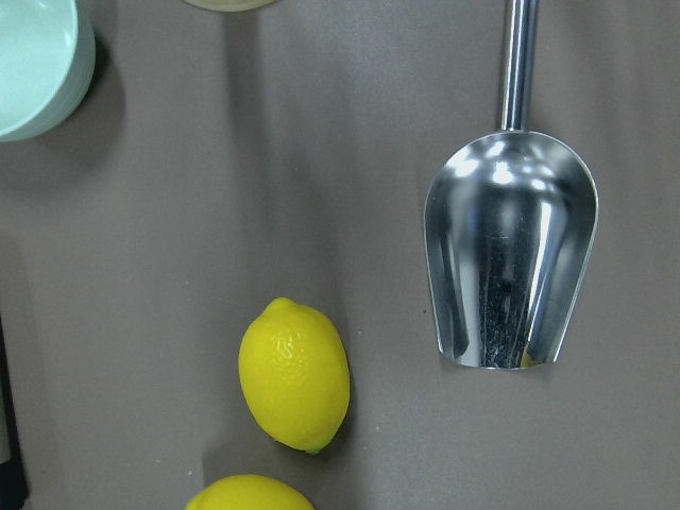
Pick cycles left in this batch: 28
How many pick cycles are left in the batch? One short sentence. There are 28 pick cycles left in the batch.
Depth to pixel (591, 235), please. approximately 28.6 cm
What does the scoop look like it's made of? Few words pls Shiny metal, probably stainless steel
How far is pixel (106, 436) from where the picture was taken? approximately 35.2 cm
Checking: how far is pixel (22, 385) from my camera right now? approximately 36.0 cm
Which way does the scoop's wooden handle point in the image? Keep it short Handle's metal, not wooden; points up
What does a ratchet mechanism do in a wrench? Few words Drives one way, slips the other
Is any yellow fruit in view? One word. Yes
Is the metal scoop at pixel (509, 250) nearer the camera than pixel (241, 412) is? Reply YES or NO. YES
